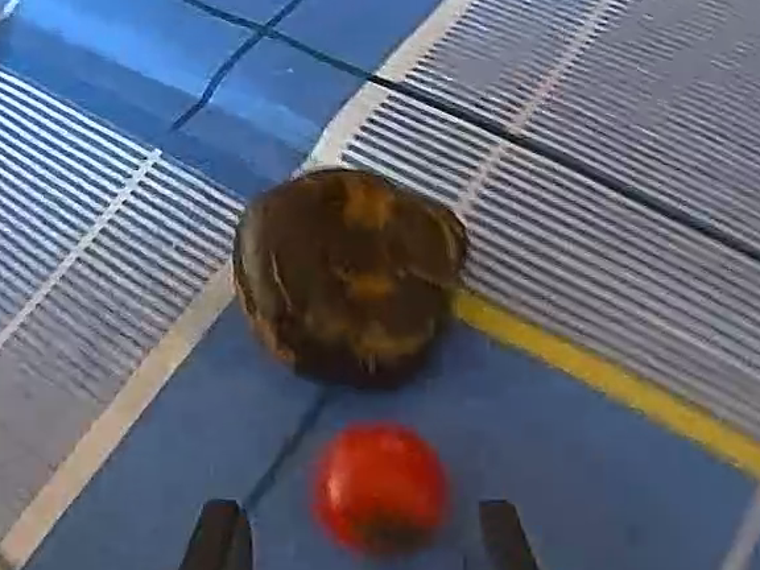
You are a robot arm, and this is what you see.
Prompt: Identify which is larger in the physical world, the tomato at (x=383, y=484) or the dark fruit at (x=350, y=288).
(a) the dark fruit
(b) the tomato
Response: a

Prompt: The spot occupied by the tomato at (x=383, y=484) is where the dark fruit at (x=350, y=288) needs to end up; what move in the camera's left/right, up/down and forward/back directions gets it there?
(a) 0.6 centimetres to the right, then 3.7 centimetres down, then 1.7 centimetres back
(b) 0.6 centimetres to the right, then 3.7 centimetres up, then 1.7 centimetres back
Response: a

